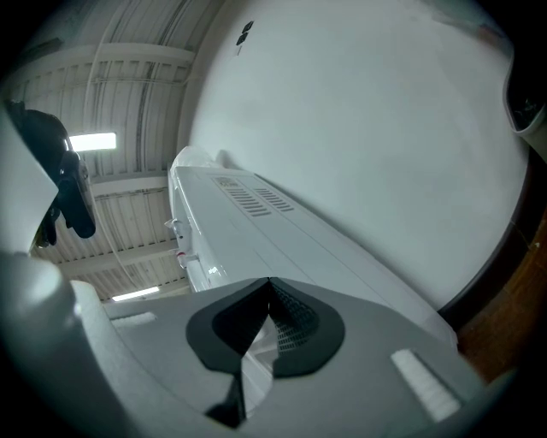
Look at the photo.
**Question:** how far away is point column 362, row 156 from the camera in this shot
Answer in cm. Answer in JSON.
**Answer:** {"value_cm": 23.1}

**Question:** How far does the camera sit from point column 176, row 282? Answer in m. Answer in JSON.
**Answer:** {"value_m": 2.937}

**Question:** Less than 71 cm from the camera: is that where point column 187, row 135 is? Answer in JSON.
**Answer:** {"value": false}

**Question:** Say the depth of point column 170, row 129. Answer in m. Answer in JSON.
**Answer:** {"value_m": 1.448}

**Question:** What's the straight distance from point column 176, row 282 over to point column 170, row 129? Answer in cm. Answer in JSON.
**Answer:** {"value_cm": 373.3}

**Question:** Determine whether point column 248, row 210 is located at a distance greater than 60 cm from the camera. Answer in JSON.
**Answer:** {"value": false}

